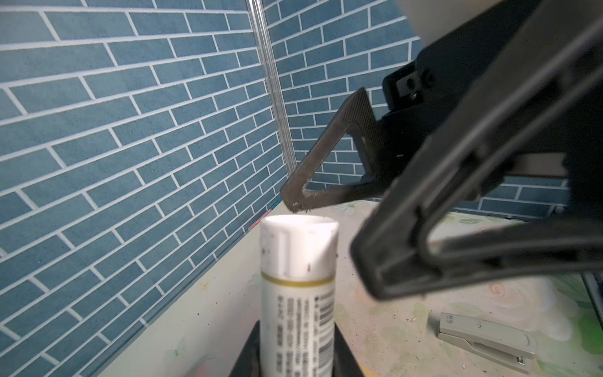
1. Estimate the distance between the camera and point [351, 86]. Round it.
The depth is 0.59 m.
2. Camera distance of the white glue stick near [298, 286]? Round it.
Maybe 0.06 m.
3. Let me know the depth of the grey stapler near [486, 342]. Round it.
Depth: 0.29 m.
4. Estimate, in the real 3D scene, the distance from the white glue stick near [298, 286] to point [389, 332]. Round it.
Approximately 0.39 m.
5. I want to know how far point [351, 86] is from the grey stapler near [486, 342]. Round it.
approx 0.58 m
